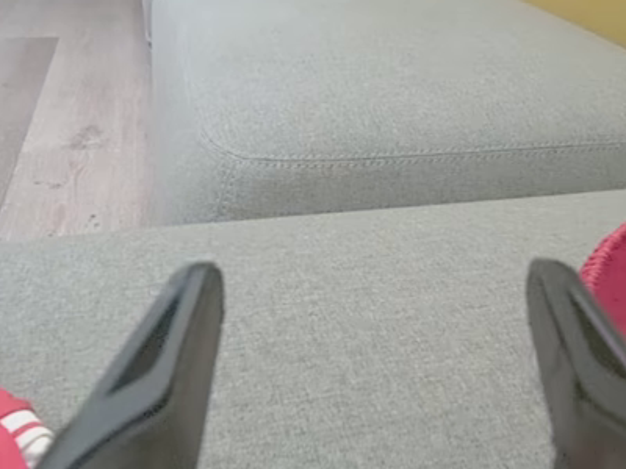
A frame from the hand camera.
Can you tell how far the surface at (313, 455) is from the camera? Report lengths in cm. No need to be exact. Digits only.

24

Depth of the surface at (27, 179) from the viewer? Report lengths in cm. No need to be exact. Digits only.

135

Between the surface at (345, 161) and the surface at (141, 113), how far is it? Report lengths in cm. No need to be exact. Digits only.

113

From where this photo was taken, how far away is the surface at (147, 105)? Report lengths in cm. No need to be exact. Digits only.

169

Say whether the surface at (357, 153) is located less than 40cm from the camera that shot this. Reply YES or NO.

NO

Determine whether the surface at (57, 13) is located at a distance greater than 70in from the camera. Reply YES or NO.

YES

